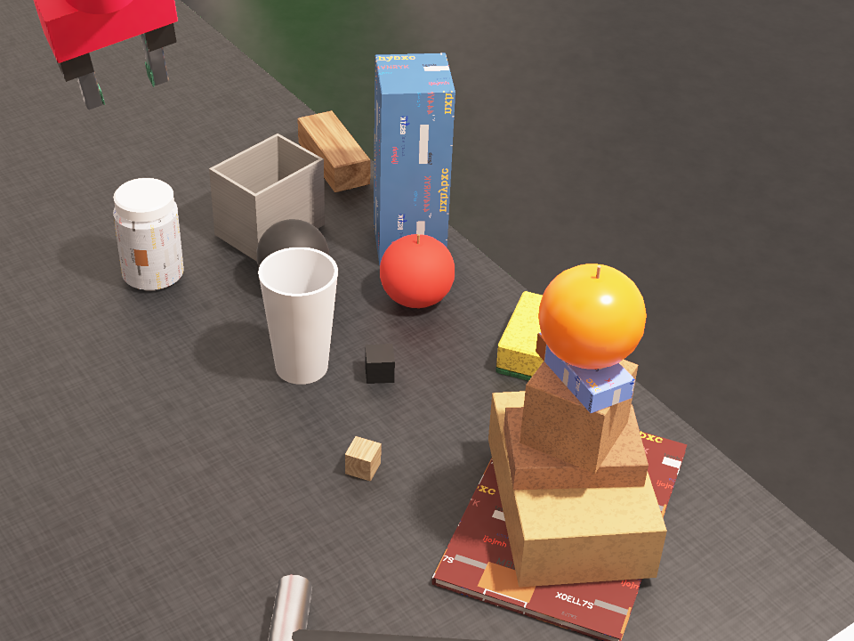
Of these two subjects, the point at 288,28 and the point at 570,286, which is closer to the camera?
the point at 570,286

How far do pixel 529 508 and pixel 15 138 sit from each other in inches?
31.95

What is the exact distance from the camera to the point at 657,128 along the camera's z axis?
3.318 meters

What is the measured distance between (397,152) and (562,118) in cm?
211.7

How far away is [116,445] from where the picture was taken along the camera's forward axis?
1.161 m

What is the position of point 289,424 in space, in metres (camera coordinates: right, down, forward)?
(-0.121, 0.091, 1.188)

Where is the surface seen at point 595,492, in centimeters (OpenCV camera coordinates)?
(13.1, 13.4, 104.8)

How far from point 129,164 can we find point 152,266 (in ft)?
0.779

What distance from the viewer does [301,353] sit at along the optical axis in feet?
3.934

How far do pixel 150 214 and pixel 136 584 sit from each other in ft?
1.228

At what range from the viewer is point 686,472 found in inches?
45.64

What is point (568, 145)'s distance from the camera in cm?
324.5

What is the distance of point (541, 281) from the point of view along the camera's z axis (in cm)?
283.6

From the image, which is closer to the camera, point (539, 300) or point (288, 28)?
point (539, 300)

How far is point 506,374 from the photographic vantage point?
4.082ft

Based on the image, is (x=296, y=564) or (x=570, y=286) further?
(x=296, y=564)

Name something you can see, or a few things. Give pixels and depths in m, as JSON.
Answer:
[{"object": "block", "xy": [334, 150], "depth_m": 1.463}, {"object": "cube", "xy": [363, 458], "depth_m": 1.126}]

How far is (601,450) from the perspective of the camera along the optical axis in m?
1.021
